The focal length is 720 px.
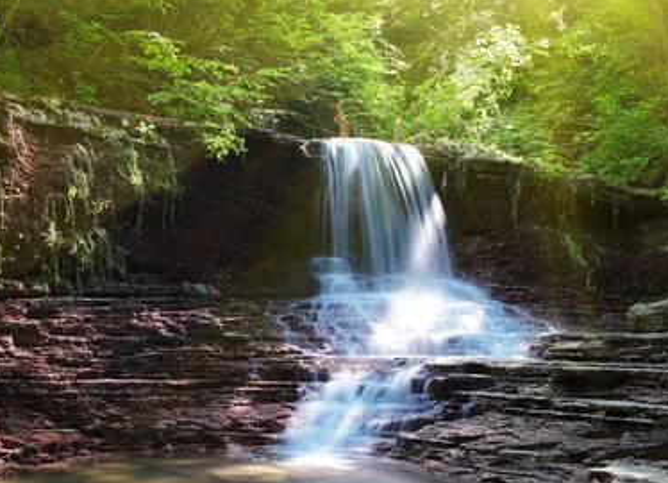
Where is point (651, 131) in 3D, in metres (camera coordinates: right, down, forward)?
(7.42, -2.59, 17.63)

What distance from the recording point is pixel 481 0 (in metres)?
22.4

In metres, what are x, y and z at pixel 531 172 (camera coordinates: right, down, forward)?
(4.44, -1.56, 16.69)

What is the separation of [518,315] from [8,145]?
9.67 meters

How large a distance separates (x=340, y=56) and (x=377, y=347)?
28.6ft

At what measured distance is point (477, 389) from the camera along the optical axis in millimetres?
8786

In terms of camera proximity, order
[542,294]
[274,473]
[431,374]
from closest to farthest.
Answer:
[274,473]
[431,374]
[542,294]

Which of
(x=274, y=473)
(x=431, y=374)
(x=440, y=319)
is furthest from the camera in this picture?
(x=440, y=319)

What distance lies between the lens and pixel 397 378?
933cm

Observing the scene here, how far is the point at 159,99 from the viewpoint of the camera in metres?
13.0

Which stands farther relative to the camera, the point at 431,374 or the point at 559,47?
the point at 559,47

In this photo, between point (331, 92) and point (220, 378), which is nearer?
point (220, 378)

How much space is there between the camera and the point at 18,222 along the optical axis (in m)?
10.1

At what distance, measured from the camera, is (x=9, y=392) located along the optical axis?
804 cm

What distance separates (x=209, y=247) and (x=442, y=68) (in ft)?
34.9

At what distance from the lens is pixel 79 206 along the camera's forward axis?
11.0m

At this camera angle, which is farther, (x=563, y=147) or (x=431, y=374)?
(x=563, y=147)

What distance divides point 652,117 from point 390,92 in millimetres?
6452

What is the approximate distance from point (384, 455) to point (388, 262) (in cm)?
708

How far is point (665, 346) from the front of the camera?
29.9 feet

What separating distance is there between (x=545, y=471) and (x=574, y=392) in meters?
1.42

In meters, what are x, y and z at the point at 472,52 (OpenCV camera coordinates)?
(3.77, -5.18, 20.13)

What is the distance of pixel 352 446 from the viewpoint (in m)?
8.64
